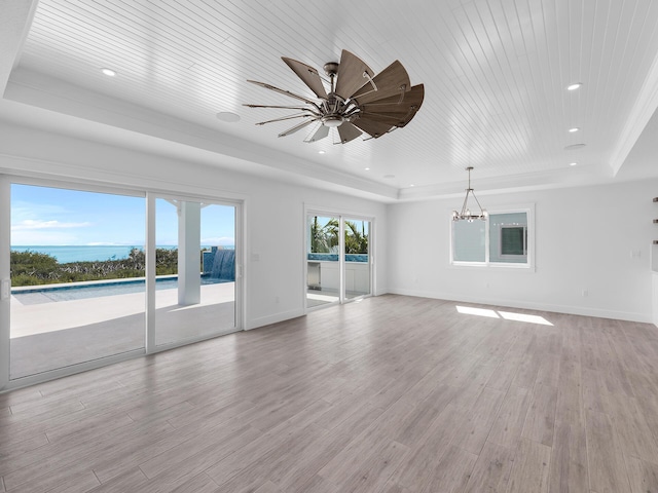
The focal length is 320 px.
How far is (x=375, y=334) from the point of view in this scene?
4.93 meters

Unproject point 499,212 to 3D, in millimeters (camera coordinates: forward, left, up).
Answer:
(7164, -3836, 776)

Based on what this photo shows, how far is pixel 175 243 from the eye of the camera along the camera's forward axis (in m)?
4.33

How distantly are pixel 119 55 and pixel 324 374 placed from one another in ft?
11.0

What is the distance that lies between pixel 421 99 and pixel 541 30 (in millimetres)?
928

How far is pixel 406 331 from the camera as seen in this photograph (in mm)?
5090

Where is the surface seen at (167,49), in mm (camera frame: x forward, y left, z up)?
(2330, 1187, 1443)

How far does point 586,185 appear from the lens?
609cm

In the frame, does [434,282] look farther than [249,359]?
Yes

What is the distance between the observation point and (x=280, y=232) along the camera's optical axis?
574cm

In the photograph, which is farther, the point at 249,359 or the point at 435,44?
the point at 249,359

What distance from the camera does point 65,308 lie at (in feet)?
11.4

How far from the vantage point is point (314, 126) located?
3762mm

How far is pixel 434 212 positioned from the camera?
803 cm

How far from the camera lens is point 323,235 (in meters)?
7.07

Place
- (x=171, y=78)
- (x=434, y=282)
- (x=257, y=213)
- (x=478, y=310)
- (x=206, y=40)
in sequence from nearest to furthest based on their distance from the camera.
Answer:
(x=206, y=40)
(x=171, y=78)
(x=257, y=213)
(x=478, y=310)
(x=434, y=282)

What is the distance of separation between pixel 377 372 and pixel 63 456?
2.67 meters

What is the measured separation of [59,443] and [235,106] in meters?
3.17

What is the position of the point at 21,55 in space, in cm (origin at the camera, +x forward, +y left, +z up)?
(238, 230, 143)

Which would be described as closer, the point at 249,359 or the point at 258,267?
the point at 249,359

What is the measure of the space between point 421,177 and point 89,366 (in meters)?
6.10

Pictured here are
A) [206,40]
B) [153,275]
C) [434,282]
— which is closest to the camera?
[206,40]

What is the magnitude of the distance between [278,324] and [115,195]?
10.3 feet
